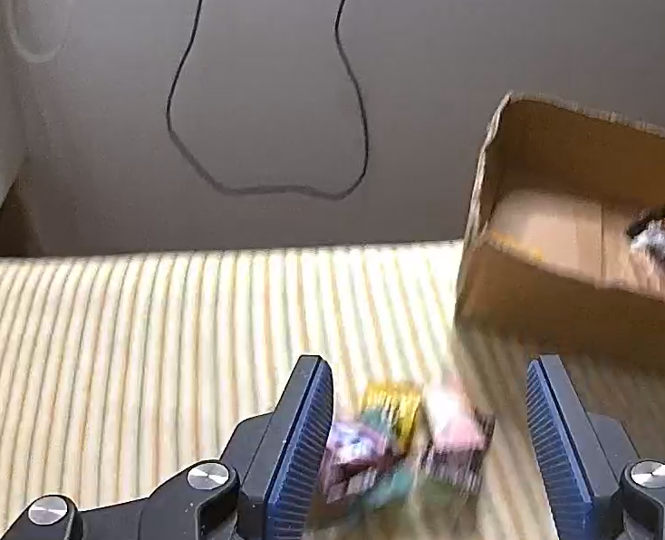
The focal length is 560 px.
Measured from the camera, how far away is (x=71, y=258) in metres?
0.70

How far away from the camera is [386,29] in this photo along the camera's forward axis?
0.53 m

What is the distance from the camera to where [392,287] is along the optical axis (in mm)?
310

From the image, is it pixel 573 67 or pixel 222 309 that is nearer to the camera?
pixel 222 309

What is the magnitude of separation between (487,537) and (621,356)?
12.5cm

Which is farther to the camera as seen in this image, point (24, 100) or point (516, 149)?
point (24, 100)

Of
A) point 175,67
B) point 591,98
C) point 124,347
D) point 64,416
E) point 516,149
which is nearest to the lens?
point 64,416

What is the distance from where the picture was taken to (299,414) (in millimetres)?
103

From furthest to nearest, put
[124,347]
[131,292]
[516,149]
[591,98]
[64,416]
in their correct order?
[591,98] → [516,149] → [131,292] → [124,347] → [64,416]

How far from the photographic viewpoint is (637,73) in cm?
58.4

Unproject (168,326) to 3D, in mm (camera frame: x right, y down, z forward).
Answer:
(-86, 30, 281)

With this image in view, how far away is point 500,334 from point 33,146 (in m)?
0.56

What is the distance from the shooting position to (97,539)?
0.07 meters

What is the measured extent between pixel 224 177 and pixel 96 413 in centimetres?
42.5

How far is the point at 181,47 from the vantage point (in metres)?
0.52

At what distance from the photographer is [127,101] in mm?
552

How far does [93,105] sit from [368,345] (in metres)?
0.45

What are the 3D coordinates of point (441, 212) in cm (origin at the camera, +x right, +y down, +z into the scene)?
(14.0, -7.4, 70.6)

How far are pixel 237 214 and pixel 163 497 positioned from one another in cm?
60.6

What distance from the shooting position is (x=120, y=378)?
0.26 metres

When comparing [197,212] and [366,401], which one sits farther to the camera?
[197,212]

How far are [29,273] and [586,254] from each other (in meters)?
0.34

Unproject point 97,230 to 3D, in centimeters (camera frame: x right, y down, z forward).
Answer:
(-30.4, -4.5, 67.0)
